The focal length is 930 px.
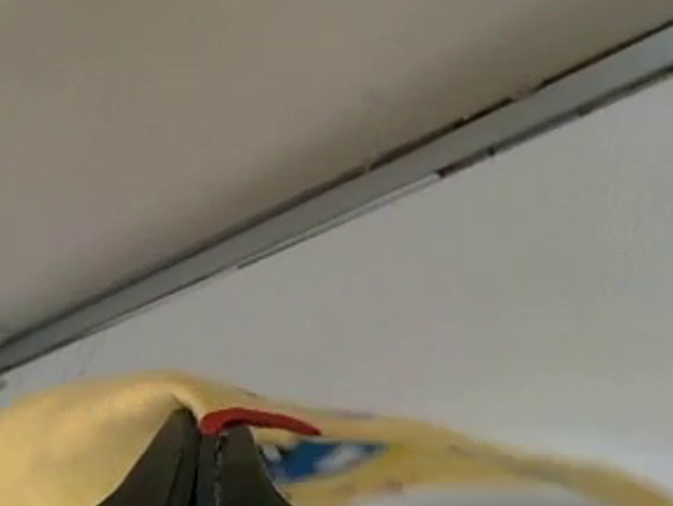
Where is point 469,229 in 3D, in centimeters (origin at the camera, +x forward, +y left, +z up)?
(60.5, -8.3, 1.4)

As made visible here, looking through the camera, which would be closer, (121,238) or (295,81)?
(295,81)

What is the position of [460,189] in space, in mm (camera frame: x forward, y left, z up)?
(616, -79, 40)

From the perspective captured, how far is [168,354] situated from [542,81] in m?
0.373

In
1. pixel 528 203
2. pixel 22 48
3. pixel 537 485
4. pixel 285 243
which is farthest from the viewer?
pixel 285 243

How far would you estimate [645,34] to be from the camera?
564mm

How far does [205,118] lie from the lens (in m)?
0.592

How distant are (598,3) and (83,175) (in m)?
0.347

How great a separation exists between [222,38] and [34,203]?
234 mm

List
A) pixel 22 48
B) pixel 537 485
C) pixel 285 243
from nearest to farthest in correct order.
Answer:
1. pixel 22 48
2. pixel 537 485
3. pixel 285 243

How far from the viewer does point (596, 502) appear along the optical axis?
1.677 feet

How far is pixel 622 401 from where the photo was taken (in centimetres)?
51.9

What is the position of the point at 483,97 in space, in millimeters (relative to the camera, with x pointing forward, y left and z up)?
(613, -93, 99)

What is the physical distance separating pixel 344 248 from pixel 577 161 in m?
0.178

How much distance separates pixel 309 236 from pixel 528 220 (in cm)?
17.9

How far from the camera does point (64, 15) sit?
0.473 meters

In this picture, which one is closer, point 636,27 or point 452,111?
point 636,27

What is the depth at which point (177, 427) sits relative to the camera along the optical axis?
0.428ft

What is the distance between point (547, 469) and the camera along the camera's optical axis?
1.716 ft

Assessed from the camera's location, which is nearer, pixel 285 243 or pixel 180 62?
pixel 180 62

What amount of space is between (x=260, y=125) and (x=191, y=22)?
12.7 centimetres

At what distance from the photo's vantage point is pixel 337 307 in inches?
26.11

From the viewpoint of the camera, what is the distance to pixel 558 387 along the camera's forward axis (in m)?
0.543
